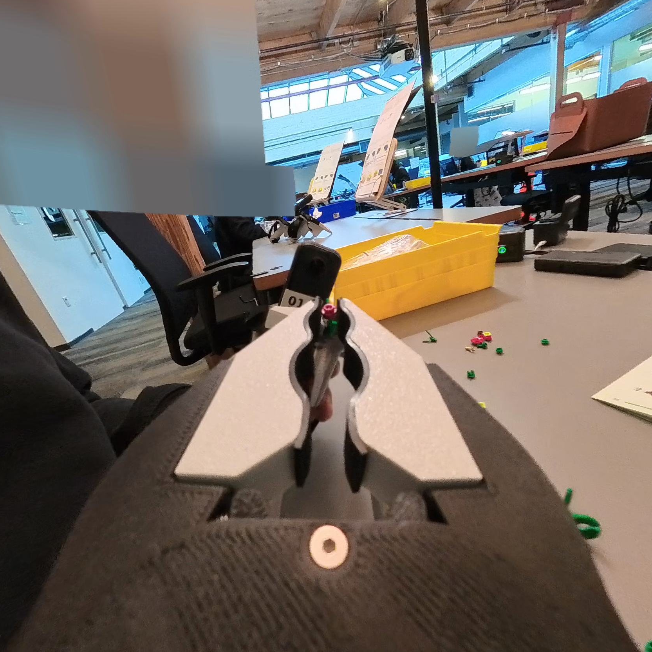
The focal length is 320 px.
### What's the camera depth reading for the yellow bin near (414, 274)?
50.1 centimetres or so.

### Is the gap between the camera and point (232, 331) smaller than 50 centimetres?
no

### distance camera point (340, 20)
The depth is 496.8 centimetres.

